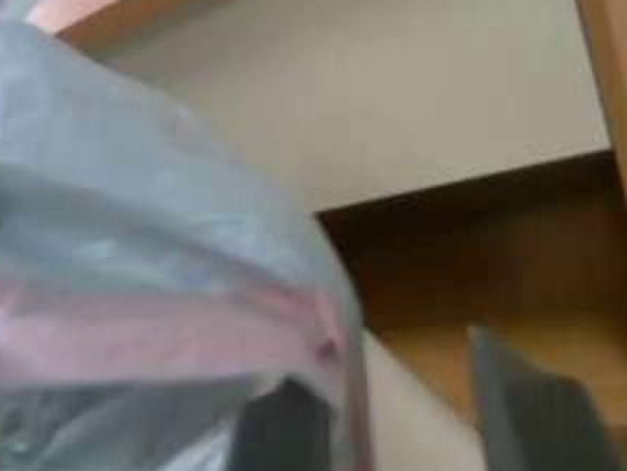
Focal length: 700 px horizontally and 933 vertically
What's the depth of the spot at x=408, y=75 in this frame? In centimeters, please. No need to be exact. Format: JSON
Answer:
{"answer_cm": 44}
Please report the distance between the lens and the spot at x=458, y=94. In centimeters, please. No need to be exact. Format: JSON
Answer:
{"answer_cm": 44}
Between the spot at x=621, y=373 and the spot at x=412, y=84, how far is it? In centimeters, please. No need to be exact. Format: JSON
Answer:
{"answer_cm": 28}
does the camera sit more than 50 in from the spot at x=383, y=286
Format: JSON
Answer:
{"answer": false}
